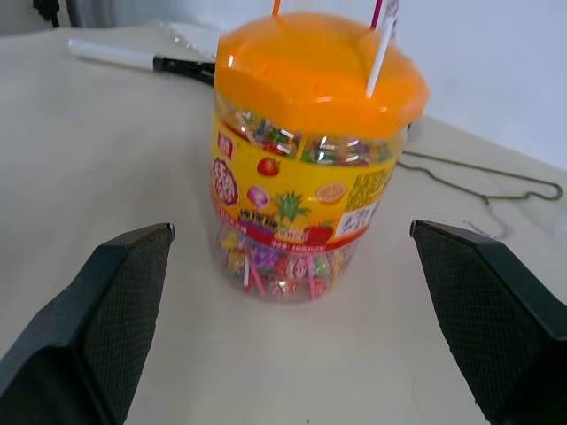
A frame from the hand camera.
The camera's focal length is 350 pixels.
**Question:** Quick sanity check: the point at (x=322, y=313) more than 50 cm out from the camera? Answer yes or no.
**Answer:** no

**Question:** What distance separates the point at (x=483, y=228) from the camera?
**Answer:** 42.0 cm

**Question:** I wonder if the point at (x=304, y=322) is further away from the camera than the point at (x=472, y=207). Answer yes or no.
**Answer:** no

